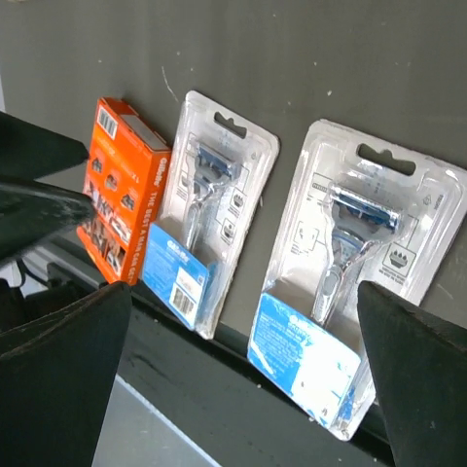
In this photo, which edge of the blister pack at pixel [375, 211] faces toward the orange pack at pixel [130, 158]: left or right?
left

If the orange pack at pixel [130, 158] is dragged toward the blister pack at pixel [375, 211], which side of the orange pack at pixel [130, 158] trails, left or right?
left

